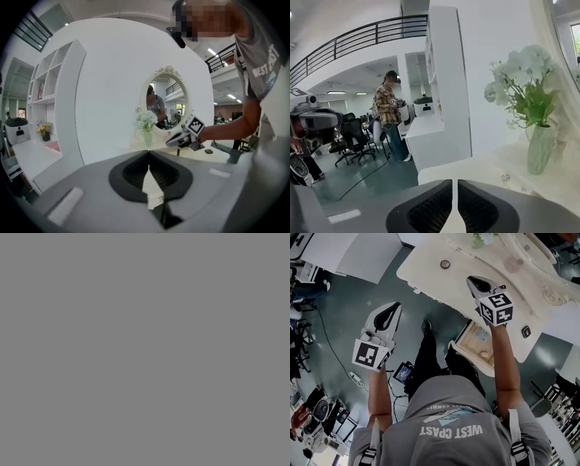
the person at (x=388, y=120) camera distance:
1.62 m
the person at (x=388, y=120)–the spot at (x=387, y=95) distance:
0.40 m
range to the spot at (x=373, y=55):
2.72 m
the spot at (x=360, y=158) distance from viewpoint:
2.12 m
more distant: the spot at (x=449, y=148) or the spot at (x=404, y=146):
The spot at (x=404, y=146)
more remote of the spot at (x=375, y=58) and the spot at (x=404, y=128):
The spot at (x=375, y=58)
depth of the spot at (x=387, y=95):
1.68 m
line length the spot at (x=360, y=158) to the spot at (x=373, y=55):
2.67 m
